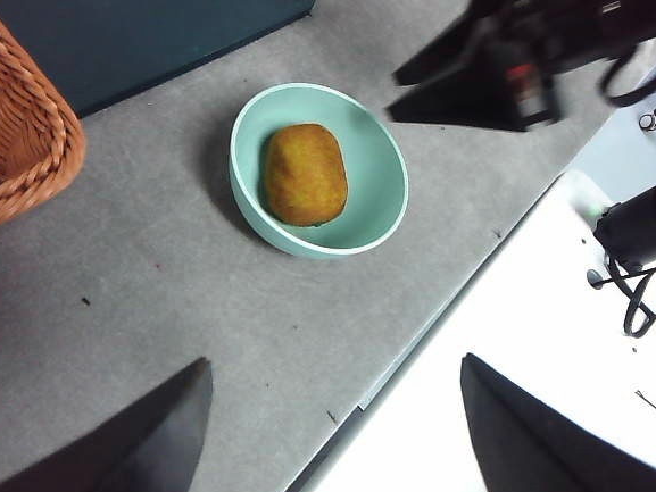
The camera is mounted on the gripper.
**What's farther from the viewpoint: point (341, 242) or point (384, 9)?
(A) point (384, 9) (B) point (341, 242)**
A

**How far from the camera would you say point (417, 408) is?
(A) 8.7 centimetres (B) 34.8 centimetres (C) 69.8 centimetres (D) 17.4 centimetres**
B

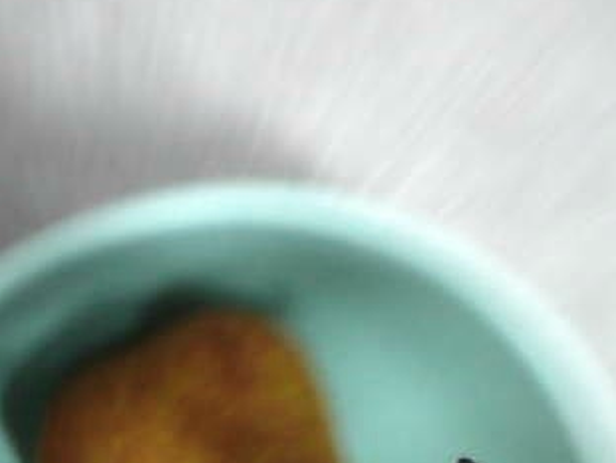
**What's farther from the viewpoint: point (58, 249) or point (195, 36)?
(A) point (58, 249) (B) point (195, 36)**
B

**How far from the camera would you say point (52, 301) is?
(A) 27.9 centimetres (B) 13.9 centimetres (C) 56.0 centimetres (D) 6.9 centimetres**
B

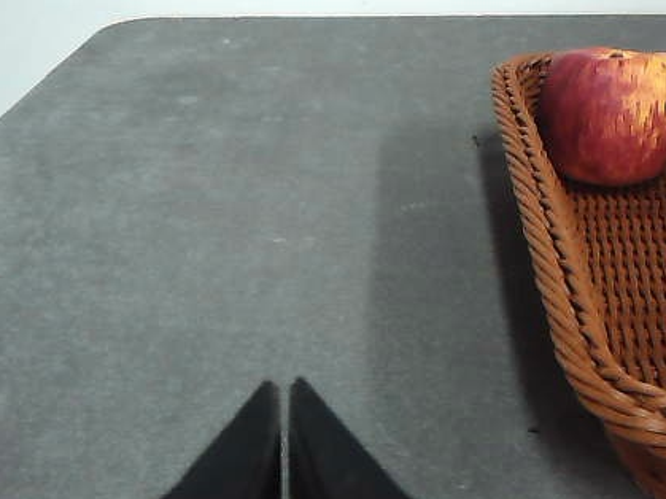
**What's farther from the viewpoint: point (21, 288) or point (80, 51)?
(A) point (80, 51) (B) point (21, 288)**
A

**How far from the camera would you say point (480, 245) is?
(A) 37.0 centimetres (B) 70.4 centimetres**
A

